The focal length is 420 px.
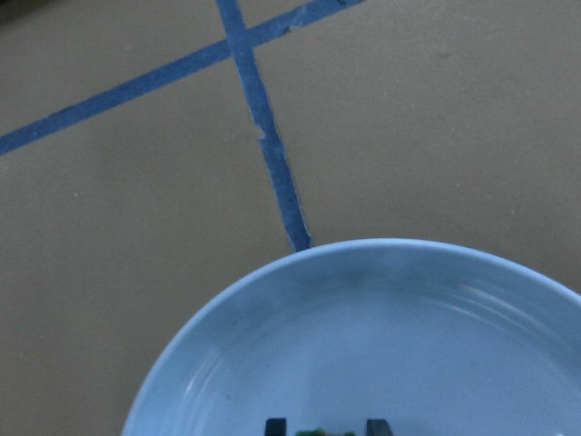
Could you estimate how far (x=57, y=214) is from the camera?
0.201 metres

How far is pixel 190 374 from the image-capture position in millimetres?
158

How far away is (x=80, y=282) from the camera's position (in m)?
0.194

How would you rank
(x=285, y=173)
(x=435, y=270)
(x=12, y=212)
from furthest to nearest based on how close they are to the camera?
(x=12, y=212)
(x=285, y=173)
(x=435, y=270)

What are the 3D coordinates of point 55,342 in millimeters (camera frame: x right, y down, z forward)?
(-109, 58, 193)

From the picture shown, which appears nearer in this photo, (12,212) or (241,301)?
(241,301)

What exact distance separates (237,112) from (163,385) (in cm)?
11.6

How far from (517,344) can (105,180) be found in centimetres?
18.5

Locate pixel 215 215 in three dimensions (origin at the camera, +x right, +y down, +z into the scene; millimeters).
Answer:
(-33, 0, 184)

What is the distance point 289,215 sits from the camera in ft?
0.579

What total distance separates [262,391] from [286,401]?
10 mm

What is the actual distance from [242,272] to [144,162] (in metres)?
0.070

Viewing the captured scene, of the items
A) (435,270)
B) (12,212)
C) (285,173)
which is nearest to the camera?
(435,270)

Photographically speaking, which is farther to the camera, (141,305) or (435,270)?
(141,305)

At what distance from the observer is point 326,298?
15.9cm

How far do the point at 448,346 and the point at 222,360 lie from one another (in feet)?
0.278

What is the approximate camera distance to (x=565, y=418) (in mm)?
142

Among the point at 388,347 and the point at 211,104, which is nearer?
the point at 388,347

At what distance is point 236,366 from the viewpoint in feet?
0.541

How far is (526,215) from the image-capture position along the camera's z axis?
0.514 feet

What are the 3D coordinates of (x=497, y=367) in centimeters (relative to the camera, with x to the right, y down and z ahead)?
(7.3, 5.4, 14.9)

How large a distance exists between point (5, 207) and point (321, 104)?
6.43 inches

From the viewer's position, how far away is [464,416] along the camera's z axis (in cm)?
15.0
